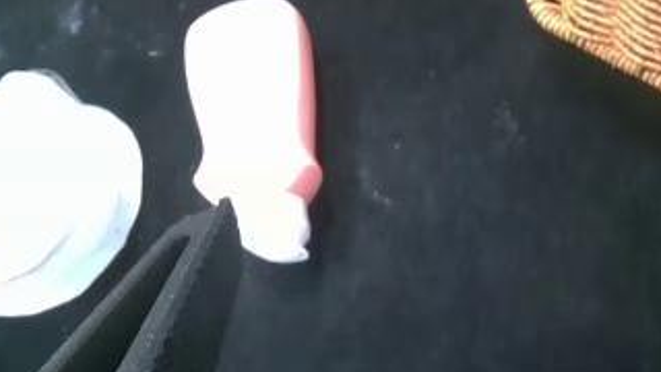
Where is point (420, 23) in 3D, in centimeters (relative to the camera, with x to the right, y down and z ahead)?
(4.2, -7.3, 31.0)

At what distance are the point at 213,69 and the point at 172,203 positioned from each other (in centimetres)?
6.1

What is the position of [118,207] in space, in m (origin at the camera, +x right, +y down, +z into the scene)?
(-0.090, 0.010, 0.308)

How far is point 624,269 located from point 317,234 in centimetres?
12.3

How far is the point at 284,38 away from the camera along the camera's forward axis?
0.296 m

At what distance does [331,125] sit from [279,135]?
0.035 metres

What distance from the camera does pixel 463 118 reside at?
28.1 centimetres

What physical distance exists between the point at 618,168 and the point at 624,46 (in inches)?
1.87

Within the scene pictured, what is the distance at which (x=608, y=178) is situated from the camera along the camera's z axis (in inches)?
9.80

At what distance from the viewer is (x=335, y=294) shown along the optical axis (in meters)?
0.266

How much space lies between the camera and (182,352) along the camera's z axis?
0.103m

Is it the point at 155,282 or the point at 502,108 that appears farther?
the point at 502,108

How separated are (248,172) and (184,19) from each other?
121 mm

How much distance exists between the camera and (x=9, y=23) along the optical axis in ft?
1.305

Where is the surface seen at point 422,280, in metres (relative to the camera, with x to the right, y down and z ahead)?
(0.036, 0.036, 0.256)

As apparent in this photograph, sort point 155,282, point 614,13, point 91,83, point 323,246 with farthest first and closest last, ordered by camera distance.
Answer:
1. point 91,83
2. point 323,246
3. point 614,13
4. point 155,282

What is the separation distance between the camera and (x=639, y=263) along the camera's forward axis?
0.758ft

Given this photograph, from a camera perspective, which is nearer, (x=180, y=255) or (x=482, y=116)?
(x=180, y=255)

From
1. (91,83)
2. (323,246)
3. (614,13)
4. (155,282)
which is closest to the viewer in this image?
(155,282)

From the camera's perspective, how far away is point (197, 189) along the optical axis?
12.22 inches

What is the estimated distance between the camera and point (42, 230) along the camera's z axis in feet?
0.941

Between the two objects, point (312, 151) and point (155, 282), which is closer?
point (155, 282)

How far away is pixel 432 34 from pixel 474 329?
13.7cm
